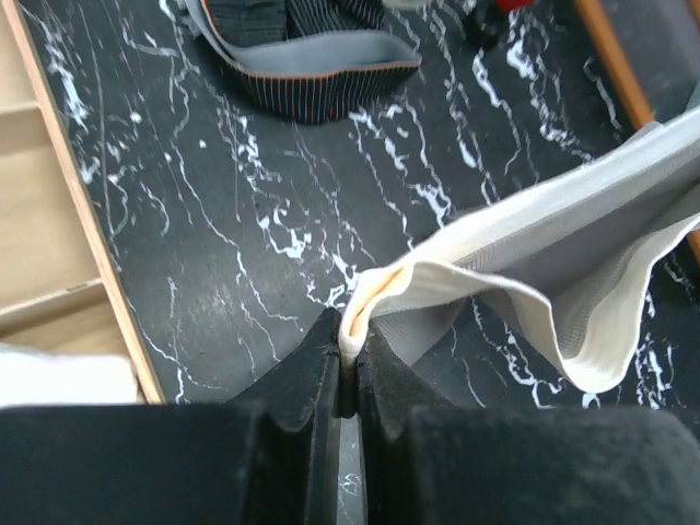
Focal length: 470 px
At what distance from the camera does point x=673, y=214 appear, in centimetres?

20.9 cm

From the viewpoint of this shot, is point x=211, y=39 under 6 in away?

no

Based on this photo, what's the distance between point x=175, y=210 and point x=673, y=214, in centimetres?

29.7 cm

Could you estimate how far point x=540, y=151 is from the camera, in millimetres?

453 mm

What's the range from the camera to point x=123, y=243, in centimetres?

32.0 cm

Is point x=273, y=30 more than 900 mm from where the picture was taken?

no

